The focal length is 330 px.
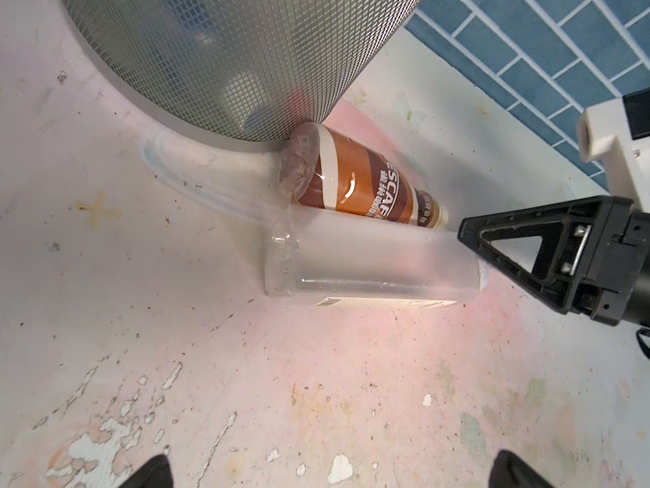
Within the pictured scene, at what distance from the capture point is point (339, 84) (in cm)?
23.9

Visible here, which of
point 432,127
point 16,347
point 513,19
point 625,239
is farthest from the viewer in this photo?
point 513,19

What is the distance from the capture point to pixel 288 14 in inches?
6.48

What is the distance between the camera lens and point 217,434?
19.9 centimetres

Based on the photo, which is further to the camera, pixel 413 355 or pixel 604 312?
pixel 413 355

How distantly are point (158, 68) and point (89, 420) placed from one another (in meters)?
0.19

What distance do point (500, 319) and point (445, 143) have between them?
8.07 inches

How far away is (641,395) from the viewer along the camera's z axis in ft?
1.56

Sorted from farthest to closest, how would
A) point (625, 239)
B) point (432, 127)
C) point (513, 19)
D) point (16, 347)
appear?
point (513, 19) → point (432, 127) → point (625, 239) → point (16, 347)

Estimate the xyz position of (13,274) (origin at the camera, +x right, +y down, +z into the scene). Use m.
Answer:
(-0.170, 0.016, 0.180)

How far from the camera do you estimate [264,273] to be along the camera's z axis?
0.808 feet

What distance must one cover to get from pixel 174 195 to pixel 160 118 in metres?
0.05

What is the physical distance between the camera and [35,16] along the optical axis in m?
0.23

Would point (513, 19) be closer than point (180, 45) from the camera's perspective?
No

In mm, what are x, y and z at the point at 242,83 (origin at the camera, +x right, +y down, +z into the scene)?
(-49, -87, 204)

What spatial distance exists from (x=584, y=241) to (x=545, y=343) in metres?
0.27

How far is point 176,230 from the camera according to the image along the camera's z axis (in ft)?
0.74

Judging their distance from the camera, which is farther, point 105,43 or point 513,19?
point 513,19

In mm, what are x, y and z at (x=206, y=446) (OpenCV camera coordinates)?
(-74, 119, 195)

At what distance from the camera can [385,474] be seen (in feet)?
0.80

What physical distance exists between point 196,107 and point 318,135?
81mm

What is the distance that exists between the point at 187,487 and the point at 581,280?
0.858ft

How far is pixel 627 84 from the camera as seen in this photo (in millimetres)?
475
